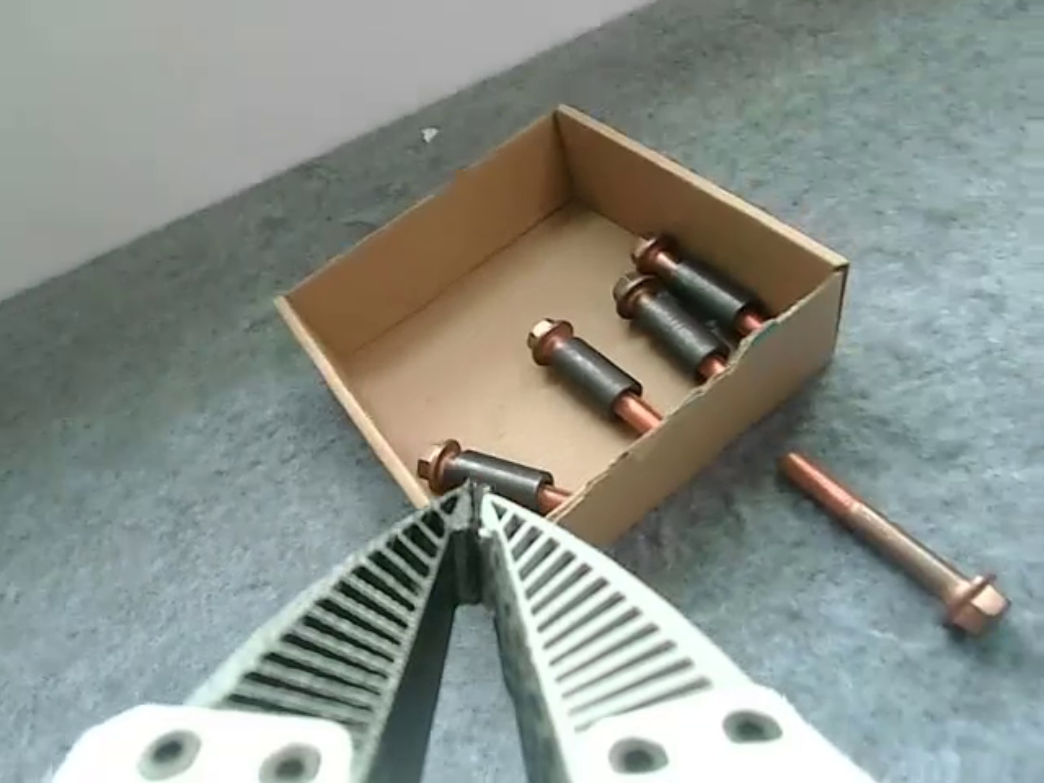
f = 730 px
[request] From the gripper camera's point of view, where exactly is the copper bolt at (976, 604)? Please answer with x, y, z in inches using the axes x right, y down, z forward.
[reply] (4.9, 2.3, 7.9)
